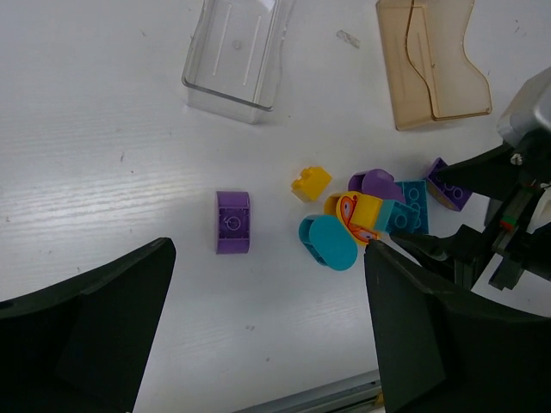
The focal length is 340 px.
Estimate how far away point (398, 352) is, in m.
0.100
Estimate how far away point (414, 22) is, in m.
0.407
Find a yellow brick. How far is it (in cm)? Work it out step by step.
Pixel: (314, 180)
Endpoints: (299, 198), (323, 169)
Size in pixels = sqrt((323 - 299)^2 + (198 - 169)^2) = 38 px
True size: about 3.9 cm
Distance from the camera = focal length * true size / size in pixels = 340 * 3.9 / 38 = 34.9 cm
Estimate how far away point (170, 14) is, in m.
0.330
